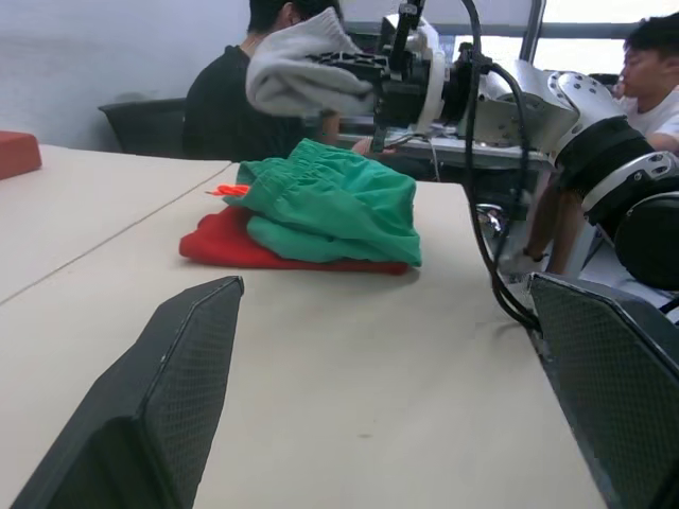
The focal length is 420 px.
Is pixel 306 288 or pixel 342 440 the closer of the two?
pixel 342 440

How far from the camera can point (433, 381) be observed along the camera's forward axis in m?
0.257

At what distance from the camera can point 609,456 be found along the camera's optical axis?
72 millimetres

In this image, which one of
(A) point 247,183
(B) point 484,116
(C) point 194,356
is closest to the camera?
(C) point 194,356

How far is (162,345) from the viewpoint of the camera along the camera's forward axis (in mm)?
65

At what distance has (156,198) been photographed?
550 mm

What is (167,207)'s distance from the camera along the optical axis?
0.523m

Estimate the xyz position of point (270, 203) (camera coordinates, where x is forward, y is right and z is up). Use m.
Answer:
(0.397, -0.061, 0.046)

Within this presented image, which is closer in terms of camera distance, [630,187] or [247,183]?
[630,187]

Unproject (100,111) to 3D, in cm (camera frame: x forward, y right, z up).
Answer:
(91.5, -51.8, 31.0)

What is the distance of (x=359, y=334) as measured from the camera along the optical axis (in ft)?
0.977

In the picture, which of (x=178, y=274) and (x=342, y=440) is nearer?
(x=342, y=440)

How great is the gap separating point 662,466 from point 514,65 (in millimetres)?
314

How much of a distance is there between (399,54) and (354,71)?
0.117ft

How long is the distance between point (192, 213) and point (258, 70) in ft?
0.782

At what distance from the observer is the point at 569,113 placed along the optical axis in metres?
0.296

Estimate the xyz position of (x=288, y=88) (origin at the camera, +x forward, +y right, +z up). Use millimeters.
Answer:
(333, -37, 131)

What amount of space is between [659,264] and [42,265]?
478 millimetres

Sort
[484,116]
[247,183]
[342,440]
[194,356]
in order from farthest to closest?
[247,183] > [484,116] > [342,440] > [194,356]

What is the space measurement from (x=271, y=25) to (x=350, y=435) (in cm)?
94.3

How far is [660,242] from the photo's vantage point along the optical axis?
260 millimetres

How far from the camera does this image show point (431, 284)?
1.238 feet
